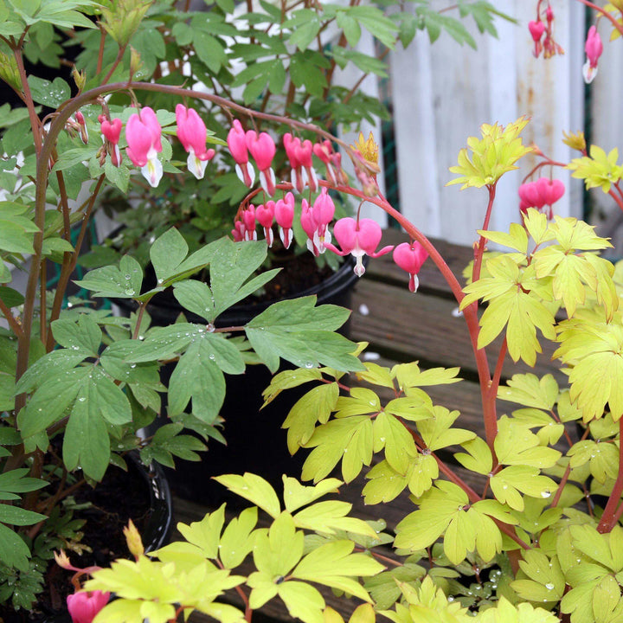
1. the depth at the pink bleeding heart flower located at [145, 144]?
21.7 in.
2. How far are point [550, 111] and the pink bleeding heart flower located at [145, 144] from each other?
29.4 in.
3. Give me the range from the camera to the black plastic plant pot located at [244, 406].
33.6 in.
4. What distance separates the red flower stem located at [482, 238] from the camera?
25.2 in.
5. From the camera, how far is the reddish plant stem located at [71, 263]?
27.0 in.
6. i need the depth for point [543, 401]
28.1 in.
